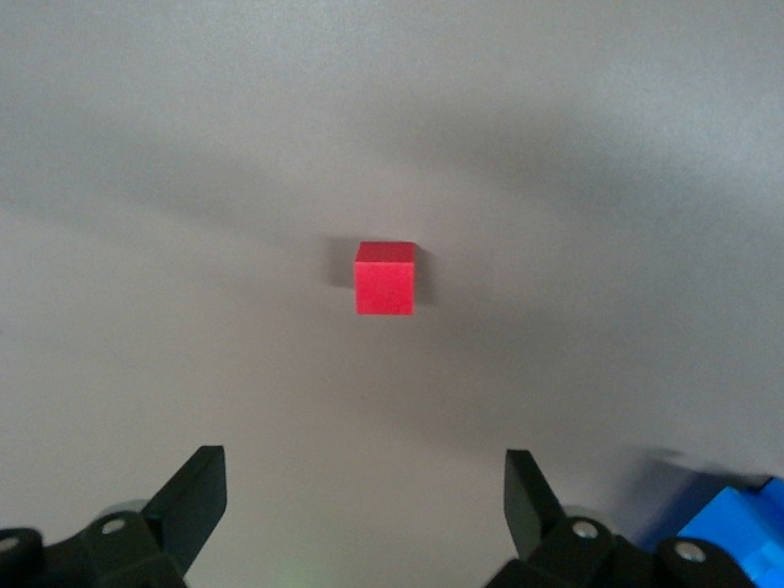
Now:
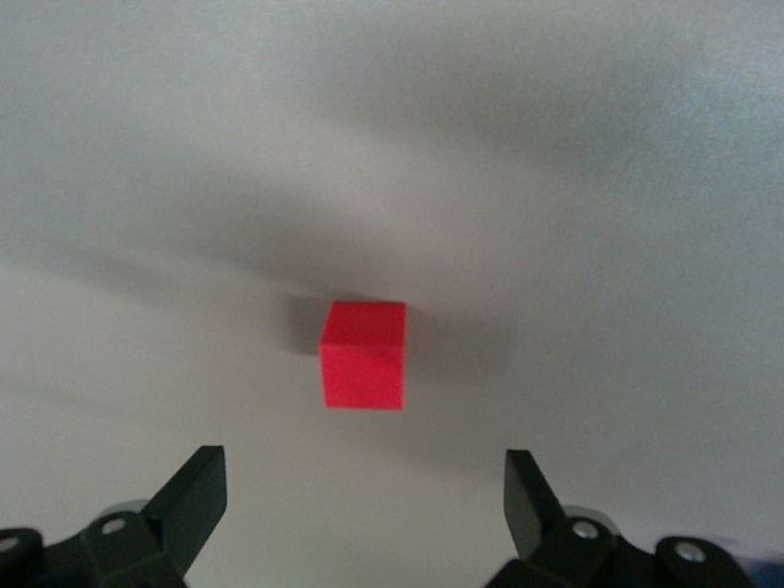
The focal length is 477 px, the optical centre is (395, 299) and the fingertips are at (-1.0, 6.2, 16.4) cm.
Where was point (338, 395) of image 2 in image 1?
[366, 302]
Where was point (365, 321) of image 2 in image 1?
[386, 251]
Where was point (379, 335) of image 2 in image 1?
[396, 257]
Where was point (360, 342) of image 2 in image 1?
[383, 260]
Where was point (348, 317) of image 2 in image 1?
[373, 249]
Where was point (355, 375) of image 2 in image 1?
[378, 285]
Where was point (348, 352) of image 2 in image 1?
[374, 267]
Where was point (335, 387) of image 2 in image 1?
[363, 296]
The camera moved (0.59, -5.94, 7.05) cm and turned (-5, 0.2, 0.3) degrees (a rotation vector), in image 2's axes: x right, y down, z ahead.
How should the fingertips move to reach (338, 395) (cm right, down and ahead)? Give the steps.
In image 1: (366, 302)
Lens distortion: small
With the camera's turn undone = (366, 302) rotated by (5, -0.2, -0.3) degrees = (364, 260)
Disparity in y = 260 - 395 = -135 px
Pixels from centre = 260 - 299 = -39 px
Depth = (focal length × move down - pixels from centre × move ahead) / disparity = (477 × (-5.94) - (-39) × 7.05) / (-135) = (-2833.38 - (-274.95)) / (-135) = -2558.43 / (-135) = 19.0 cm
Right of the camera = (x - centre x) × depth / focal length = (338 - 395) × 19.0 / 477 = -2.3 cm
Down from the camera = (y - centre y) × depth / focal length = (395 - 299) × 19.0 / 477 = 3.8 cm
Offset = (right, down, depth) - fingertips = (-2.3, 3.8, 19.0) - (-1.0, 6.2, 16.4) = (-1.3, -2.4, 2.6) cm
Between the fingers? no
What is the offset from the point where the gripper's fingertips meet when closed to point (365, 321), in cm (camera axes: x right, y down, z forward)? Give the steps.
In image 1: (386, 251)
Lens distortion: small
With the camera's turn undone = (386, 251) rotated by (5, -0.2, -0.3) degrees = (384, 209)
Disparity in y = 209 - 321 = -112 px
Pixels from centre = 209 - 299 = -90 px
Depth = (focal length × move down - pixels from centre × move ahead) / disparity = (477 × (-5.94) - (-90) × 7.05) / (-112) = (-2833.38 - (-634.5)) / (-112) = -2198.88 / (-112) = 19.6 cm
Right of the camera = (x - centre x) × depth / focal length = (365 - 395) × 19.6 / 477 = -1.2 cm
Down from the camera = (y - centre y) × depth / focal length = (321 - 299) × 19.6 / 477 = 0.9 cm
Offset = (right, down, depth) - fingertips = (-1.2, 0.9, 19.6) - (-1.0, 6.2, 16.4) = (-0.2, -5.3, 3.2) cm
Between the fingers? no
